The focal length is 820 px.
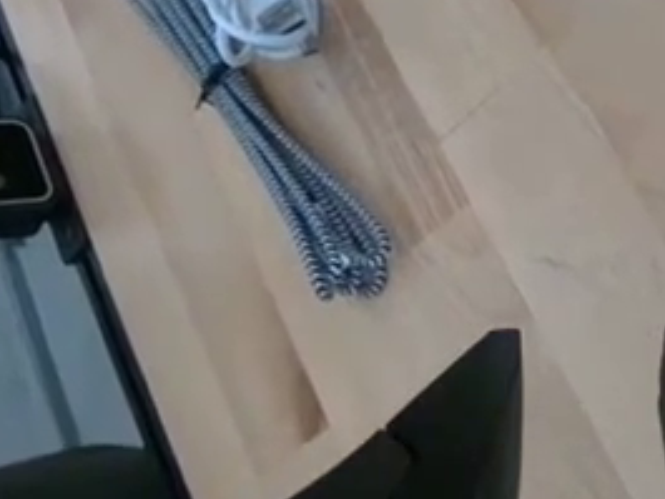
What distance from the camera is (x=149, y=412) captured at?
37.0 centimetres

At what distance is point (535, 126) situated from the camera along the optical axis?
0.716 feet

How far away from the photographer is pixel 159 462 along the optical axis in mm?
369

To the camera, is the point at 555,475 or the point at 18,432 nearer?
the point at 555,475

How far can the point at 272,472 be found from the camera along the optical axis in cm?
31.3

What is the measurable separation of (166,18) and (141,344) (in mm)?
137

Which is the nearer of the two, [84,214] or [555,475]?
[555,475]

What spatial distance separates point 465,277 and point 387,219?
0.04 meters

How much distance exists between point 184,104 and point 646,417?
0.21 metres

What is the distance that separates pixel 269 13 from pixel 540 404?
14.2 cm

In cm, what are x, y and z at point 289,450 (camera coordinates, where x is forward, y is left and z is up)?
(30.5, 1.4, -7.2)

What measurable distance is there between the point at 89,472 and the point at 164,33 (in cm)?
21.2

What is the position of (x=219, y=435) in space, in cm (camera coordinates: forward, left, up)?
(33.4, 4.2, -7.2)

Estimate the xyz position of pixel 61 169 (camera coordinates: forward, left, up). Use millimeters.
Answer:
(400, 119, 37)

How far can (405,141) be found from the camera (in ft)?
0.83

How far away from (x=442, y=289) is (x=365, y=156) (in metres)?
0.05

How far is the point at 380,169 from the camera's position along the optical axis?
262 millimetres

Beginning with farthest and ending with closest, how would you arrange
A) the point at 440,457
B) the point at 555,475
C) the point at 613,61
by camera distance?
the point at 555,475
the point at 613,61
the point at 440,457

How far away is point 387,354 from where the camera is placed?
0.874 ft

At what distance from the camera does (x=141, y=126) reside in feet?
1.16

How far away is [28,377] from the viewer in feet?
7.43

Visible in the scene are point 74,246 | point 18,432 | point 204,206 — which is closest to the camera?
point 204,206

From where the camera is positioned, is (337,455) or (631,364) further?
(337,455)
